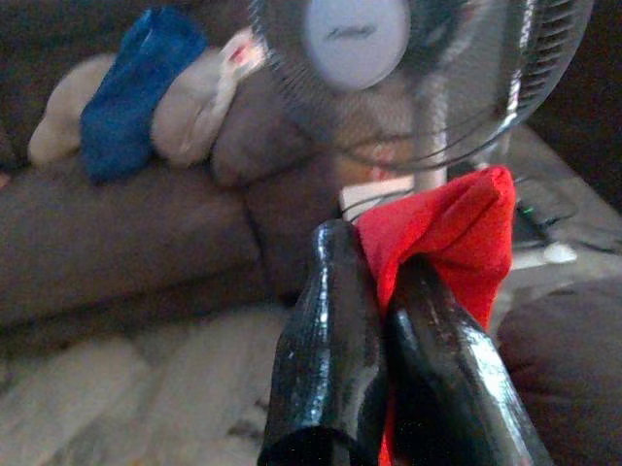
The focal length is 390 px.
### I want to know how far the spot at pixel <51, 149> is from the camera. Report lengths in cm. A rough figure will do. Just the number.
109

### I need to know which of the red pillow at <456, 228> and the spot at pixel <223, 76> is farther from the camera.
spot at pixel <223, 76>

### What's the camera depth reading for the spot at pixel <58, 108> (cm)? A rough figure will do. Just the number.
103

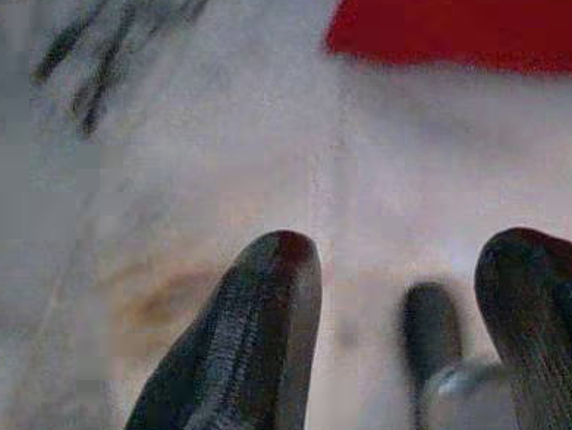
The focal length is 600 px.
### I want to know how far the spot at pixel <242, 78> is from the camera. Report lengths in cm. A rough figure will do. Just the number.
66

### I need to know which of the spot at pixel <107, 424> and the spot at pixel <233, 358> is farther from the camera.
spot at pixel <107, 424>

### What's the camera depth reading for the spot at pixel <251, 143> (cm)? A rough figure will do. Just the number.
66

